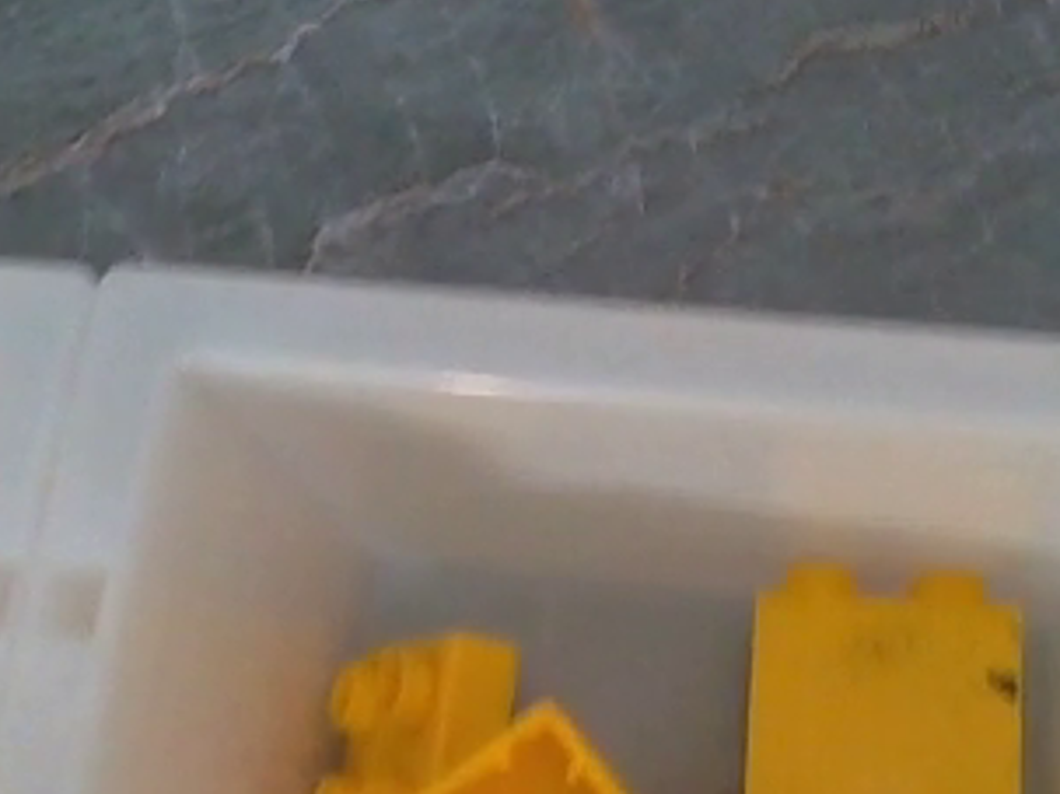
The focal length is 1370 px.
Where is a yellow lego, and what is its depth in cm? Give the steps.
Position in the image: (879, 718)
Opposite edges: (750, 740), (1019, 758)
Size in the image = √((1019 − 750)² + (758 − 740)²) = 270 px
Actual size ≈ 3.1 cm
Distance from the camera = focal length × actual size / size in the image = 1370 × 3.1 / 270 = 15.7 cm
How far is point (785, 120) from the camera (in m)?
0.219
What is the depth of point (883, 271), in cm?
21.1
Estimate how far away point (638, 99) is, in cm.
22.3
